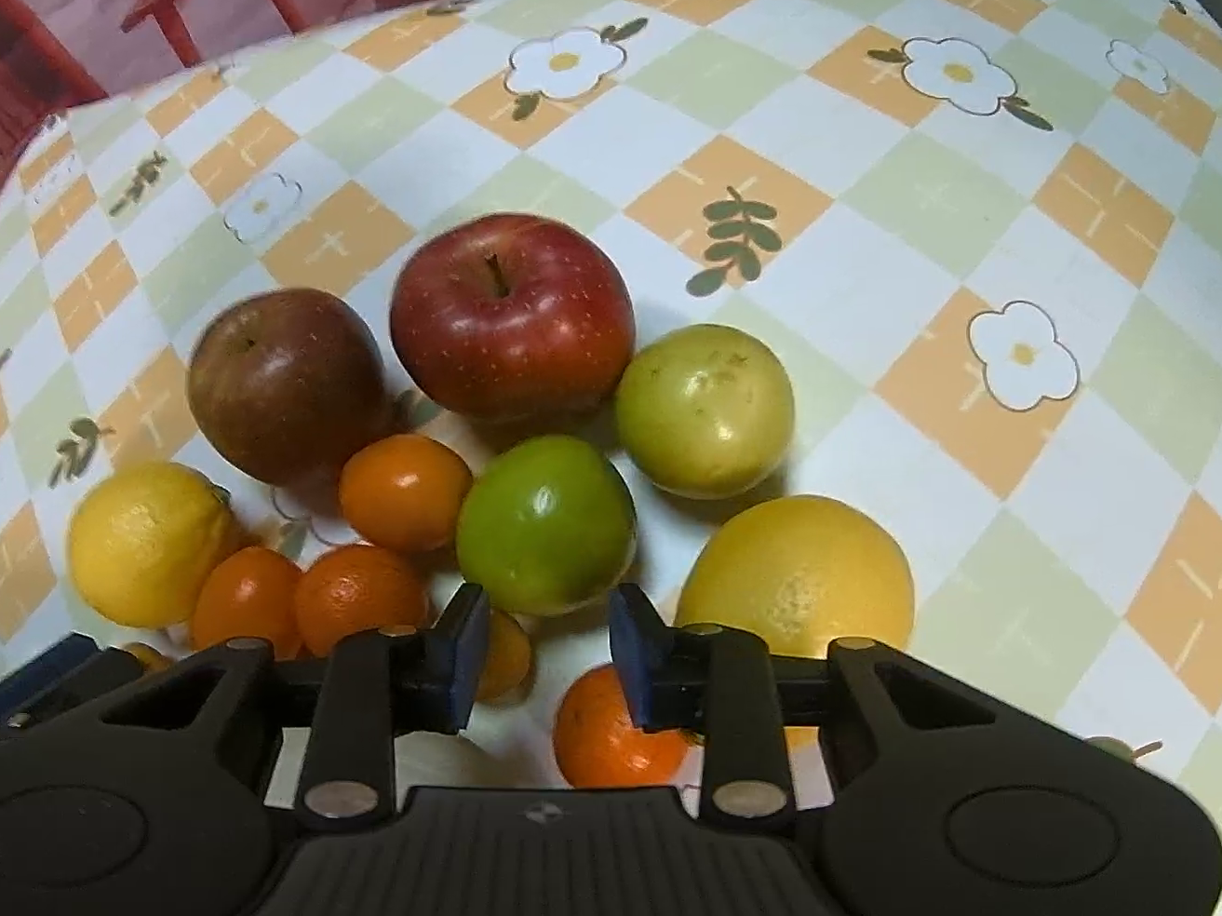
With the gripper opened to 10 cm, will the red apple seen at (509, 316) fit between the fingers? Yes.
Find the true width of the green fruit seen at (705, 409). Best guess: 4.6 cm.
Judging from the image, how far is the green fruit seen at (705, 409) from the big lemon seen at (153, 531)? Best guess: 16.6 cm.
